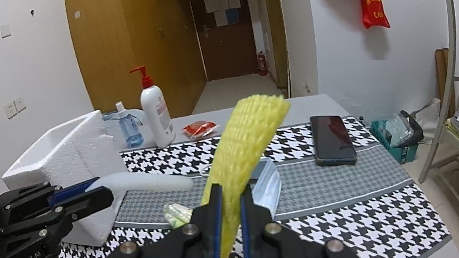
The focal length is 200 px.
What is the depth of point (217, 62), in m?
3.74
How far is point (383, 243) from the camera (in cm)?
17.0
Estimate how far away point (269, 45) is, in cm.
290.9
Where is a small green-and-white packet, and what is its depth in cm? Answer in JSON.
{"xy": [177, 213], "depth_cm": 24.8}
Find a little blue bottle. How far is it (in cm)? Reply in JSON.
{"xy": [129, 127], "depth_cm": 49.0}
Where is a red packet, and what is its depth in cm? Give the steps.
Position in the image: (200, 129)
Edge pixels: (183, 133), (216, 124)
Apparent span = sqrt((216 - 183)**2 + (133 - 124)**2) = 34 px
Actual span ~ 8.7 cm
Distance from the camera = focal length * actual span / apparent span = 200 * 8.7 / 34 = 51.2 cm
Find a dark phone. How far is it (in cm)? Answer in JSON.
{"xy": [333, 140], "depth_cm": 35.3}
